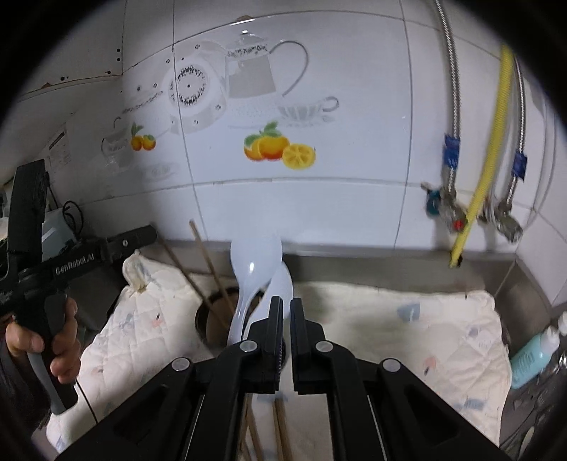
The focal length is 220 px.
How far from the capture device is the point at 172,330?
0.346 metres

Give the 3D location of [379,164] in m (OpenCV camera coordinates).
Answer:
(0.129, -0.110, 0.261)

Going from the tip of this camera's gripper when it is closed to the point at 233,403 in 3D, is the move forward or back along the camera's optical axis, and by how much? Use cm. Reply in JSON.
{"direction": "back", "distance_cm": 7.8}

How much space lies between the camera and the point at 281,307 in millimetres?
111

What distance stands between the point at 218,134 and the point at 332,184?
17.9 centimetres

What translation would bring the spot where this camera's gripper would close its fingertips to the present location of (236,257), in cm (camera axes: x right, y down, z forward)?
(-6.5, -2.0, 15.5)

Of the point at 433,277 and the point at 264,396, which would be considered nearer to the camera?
the point at 264,396

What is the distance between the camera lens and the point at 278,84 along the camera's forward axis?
22.3 cm

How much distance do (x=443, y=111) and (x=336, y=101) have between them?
0.504 ft

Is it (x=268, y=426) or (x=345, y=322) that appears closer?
(x=268, y=426)

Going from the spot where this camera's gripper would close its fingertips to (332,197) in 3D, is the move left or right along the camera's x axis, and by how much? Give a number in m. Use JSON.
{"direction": "right", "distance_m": 0.068}

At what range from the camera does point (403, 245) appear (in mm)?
323

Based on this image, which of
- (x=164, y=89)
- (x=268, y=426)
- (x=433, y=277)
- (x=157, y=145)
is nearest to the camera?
(x=268, y=426)

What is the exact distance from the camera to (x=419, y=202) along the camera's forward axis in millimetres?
277

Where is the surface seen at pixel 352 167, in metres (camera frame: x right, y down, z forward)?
(0.091, -0.105, 0.272)

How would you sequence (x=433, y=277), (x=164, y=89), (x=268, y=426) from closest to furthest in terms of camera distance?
1. (x=268, y=426)
2. (x=164, y=89)
3. (x=433, y=277)

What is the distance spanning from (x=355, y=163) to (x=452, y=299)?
0.982ft

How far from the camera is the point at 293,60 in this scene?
20.0cm

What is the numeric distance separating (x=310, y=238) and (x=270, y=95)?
225mm

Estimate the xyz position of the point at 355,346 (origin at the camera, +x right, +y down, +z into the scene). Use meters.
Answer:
(0.112, 0.160, 0.303)

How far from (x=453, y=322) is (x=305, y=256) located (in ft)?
0.996

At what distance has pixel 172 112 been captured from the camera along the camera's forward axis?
0.847ft

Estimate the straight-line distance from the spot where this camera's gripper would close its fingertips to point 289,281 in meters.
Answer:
0.142

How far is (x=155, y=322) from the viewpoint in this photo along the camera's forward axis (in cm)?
35.9

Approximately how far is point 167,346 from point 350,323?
32.4 centimetres

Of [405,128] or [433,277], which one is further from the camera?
[433,277]

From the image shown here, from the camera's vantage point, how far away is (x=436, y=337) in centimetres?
27.7
